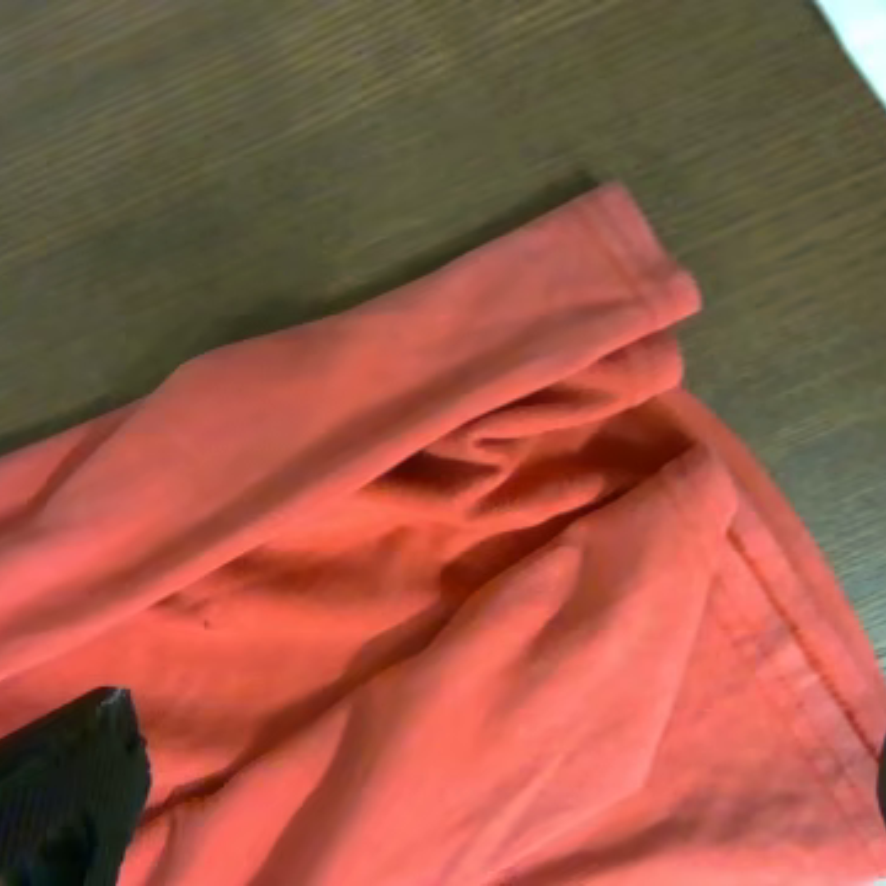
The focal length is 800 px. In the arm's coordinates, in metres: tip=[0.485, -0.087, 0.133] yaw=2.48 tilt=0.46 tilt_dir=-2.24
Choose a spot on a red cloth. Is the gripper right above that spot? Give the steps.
Red cloth: pixel (429, 564)
Spot straight below the gripper: (512, 583)
Gap right in the image ≈ -0.023 m
Gap up in the image ≈ 0.004 m
Image right, in the arm's axes = (cos(yaw), sin(yaw)) = (cos(2.48), sin(2.48)) = (-0.789, 0.614)
Image up, in the arm's axes = (-sin(yaw), cos(yaw)) = (-0.614, -0.789)
Move = gap right × image right + gap up × image up = -0.023 × (-0.789, 0.614) + 0.004 × (-0.614, -0.789) = (0.016, -0.017) m
Target = tip + move = (0.485, -0.087) + (0.016, -0.017) = (0.501, -0.104) m
Length of the move = √(0.016² + (-0.017)²) = 0.023 m
Lined up (within 0.02 m)? 0.023 ≥ 0.02, so no
